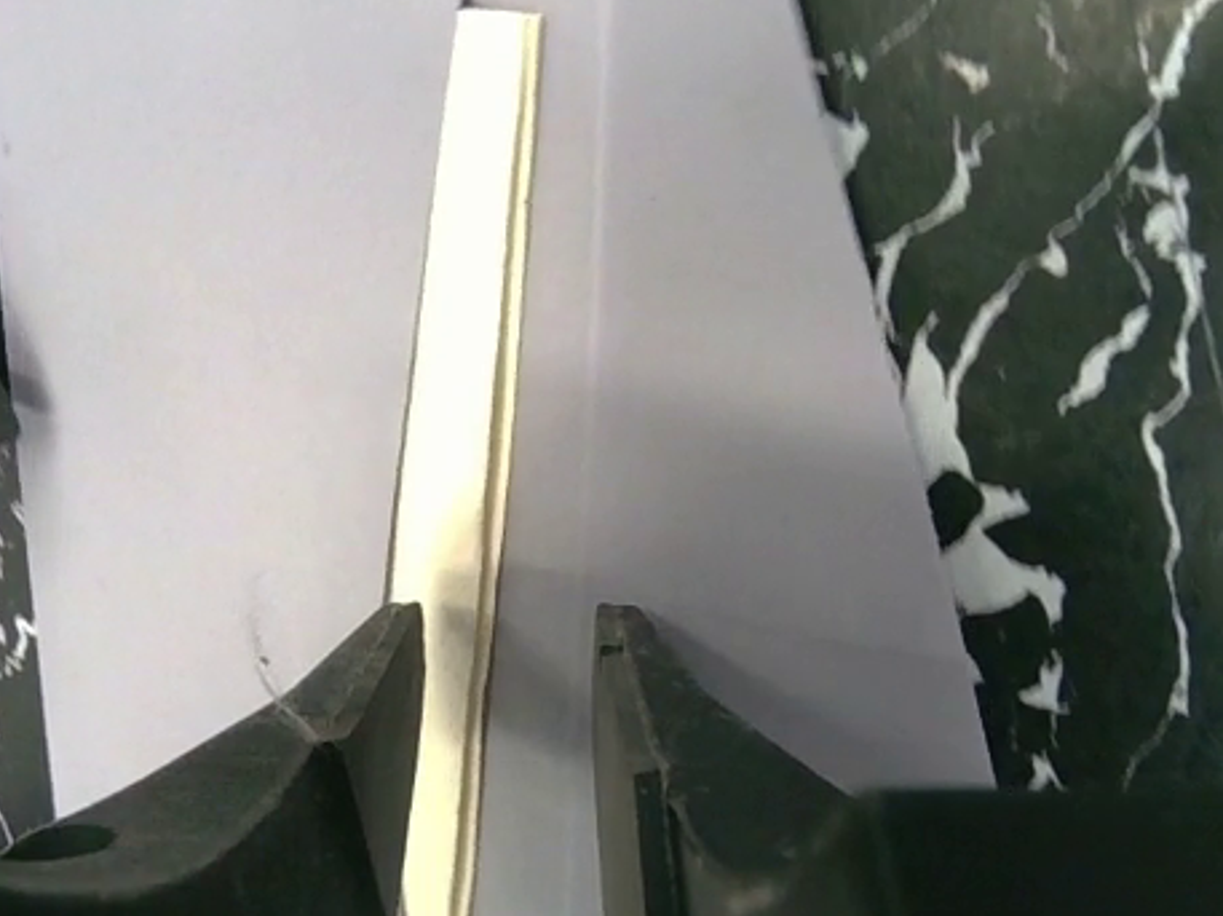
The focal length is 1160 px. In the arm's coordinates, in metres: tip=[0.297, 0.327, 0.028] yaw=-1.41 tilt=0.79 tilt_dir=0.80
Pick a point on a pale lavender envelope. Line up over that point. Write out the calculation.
Pale lavender envelope: pixel (215, 6)
Where the gripper would land: (540, 606)
Gap right in the image ≈ -0.050 m
Gap up in the image ≈ 0.079 m
Image right, in the arm's axes = (cos(yaw), sin(yaw)) = (cos(-1.41), sin(-1.41)) = (0.160, -0.987)
Image up, in the arm's axes = (-sin(yaw), cos(yaw)) = (0.987, 0.160)
Move = gap right × image right + gap up × image up = -0.050 × (0.160, -0.987) + 0.079 × (0.987, 0.160) = (0.070, 0.062) m
Target = tip + move = (0.297, 0.327) + (0.070, 0.062) = (0.367, 0.389) m
Length of the move = √(0.070² + 0.062²) = 0.094 m
Lined up before the move (within 0.02 m)? 0.094 ≥ 0.02, so no
